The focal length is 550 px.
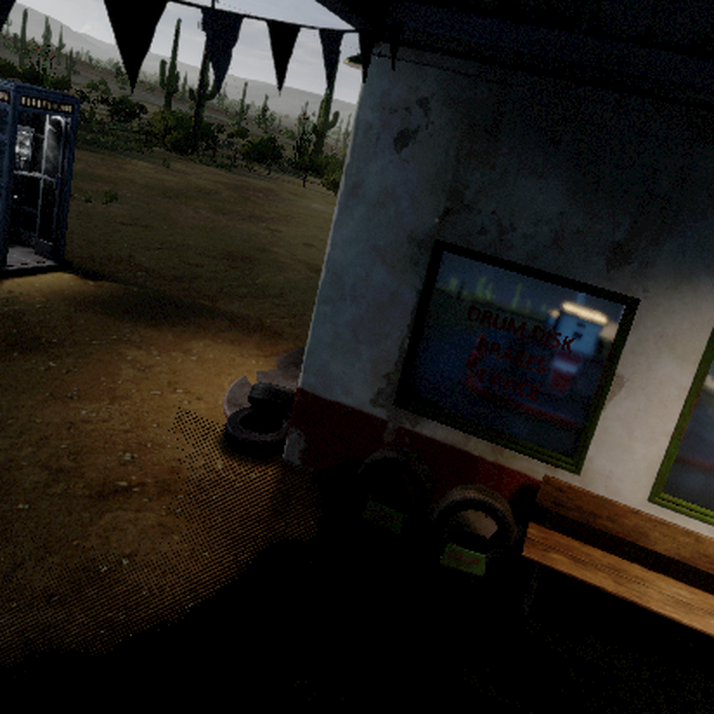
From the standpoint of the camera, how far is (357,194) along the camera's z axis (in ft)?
15.8

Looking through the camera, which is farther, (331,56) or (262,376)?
(262,376)

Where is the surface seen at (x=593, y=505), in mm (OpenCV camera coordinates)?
(1954, 1202, 4503)

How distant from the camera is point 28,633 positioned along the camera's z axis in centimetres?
382

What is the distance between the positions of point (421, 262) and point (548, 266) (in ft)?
3.56

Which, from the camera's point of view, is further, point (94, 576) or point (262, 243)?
point (262, 243)

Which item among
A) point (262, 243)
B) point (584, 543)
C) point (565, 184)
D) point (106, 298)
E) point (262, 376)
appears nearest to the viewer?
point (565, 184)

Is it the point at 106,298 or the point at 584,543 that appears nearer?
the point at 584,543

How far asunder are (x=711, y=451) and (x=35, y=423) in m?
5.88

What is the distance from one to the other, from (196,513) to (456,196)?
3.37m

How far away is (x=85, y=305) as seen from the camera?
8.52 metres

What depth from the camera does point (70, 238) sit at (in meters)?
11.4

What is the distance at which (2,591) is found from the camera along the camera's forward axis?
13.2ft

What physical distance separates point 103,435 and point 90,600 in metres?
1.87

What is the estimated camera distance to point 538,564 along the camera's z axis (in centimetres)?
434

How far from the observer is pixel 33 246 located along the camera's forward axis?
9.76 m

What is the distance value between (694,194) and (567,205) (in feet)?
3.03

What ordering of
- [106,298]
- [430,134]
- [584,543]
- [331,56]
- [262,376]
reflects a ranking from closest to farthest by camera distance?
[331,56]
[430,134]
[584,543]
[262,376]
[106,298]

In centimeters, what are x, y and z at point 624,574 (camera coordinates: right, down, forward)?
(211, 169, 434)

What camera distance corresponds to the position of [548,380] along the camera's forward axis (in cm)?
460

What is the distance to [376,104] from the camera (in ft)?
14.9

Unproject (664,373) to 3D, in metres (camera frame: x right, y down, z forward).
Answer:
(2.44, 0.13, 4.14)

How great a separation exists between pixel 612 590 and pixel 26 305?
25.5ft
